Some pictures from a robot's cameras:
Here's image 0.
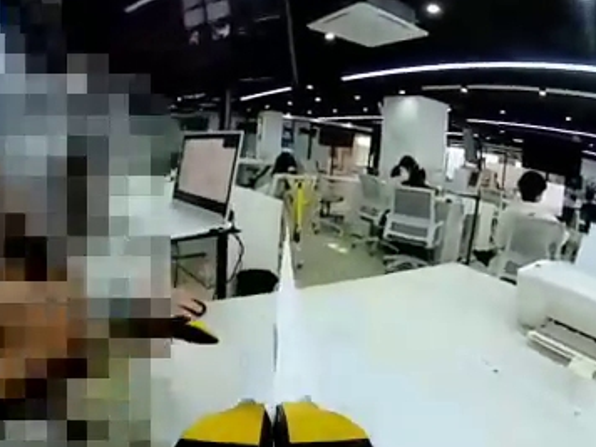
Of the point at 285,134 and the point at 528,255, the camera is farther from the point at 285,134.
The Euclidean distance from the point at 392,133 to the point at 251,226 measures 3.99 metres.
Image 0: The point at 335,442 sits 0.09 metres from the camera.
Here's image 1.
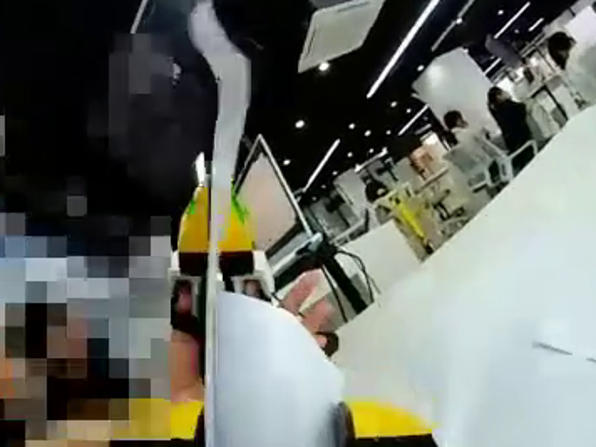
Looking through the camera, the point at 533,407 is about 0.13 metres away.
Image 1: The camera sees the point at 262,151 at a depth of 0.76 metres.
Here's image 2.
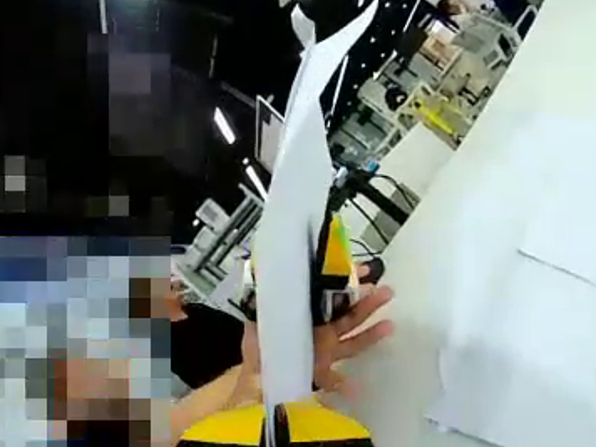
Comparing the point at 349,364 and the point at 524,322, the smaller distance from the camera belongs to the point at 524,322.
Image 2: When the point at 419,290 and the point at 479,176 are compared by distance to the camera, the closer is the point at 419,290.
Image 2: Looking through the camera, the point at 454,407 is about 0.15 metres away.
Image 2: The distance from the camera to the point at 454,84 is 4.01 metres.
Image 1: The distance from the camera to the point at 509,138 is 2.68 metres.
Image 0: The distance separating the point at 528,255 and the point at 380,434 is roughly 2.43 metres.
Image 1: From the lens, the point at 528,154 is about 2.53 metres away.
